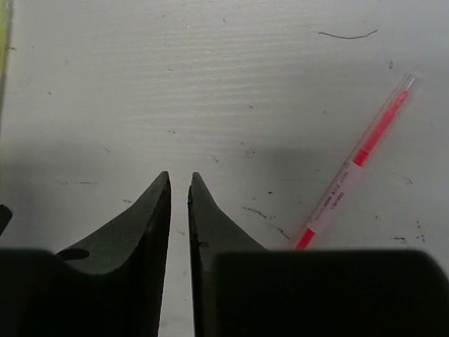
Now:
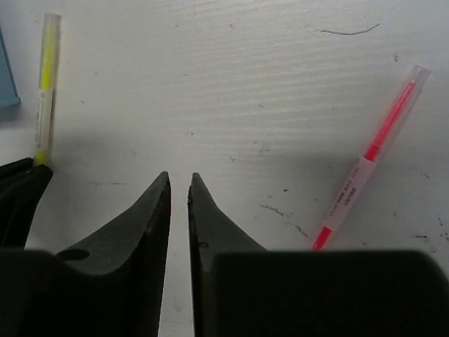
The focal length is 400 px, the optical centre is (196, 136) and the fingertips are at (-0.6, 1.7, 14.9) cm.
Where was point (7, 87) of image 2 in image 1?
out of view
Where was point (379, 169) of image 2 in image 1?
[366, 174]
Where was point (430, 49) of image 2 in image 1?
[425, 58]
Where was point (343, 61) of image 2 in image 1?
[338, 65]
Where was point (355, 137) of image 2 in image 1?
[345, 142]
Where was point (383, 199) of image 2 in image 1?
[367, 202]
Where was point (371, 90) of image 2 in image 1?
[364, 95]
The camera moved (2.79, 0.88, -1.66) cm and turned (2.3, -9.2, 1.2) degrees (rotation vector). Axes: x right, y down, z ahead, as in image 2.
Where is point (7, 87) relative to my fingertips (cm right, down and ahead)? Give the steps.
In image 1: out of view, so can't triangulate
Estimated depth ≈ 29.3 cm
Right of the camera ≈ -14.0 cm
Down from the camera ≈ -3.6 cm
Offset = (right, down, depth) − fingertips = (-14.0, -3.6, 29.3) − (-0.6, 1.7, 14.9) = (-13.4, -5.3, 14.4) cm
Between the fingers? no
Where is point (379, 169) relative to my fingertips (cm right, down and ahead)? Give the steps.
In image 1: (366, 174)
Lens distortion: small
Without the rotation = (366, 174) rotated by (-2.3, 9.2, -1.2) degrees = (450, 190)
Shift in x = 450 − 379 = 71 px
Pixels from centre = 450 − 196 = 254 px
Depth = (focal length × move right − pixels from centre × move ahead) / shift = (400 × 2.79 − 254 × (-1.66)) / 71 = (1116 − (-421.64)) / 71 = 1537.64 / 71 = 21.7 cm
Right of the camera = (x − centre x) × depth / focal length = (379 − 196) × 21.7 / 400 = 9.9 cm
Down from the camera = (y − centre y) × depth / focal length = (169 − 136) × 21.7 / 400 = 1.8 cm
Offset = (right, down, depth) − fingertips = (9.9, 1.8, 21.7) − (-0.6, 1.7, 14.9) = (10.5, 0.1, 6.8) cm
Between the fingers? no
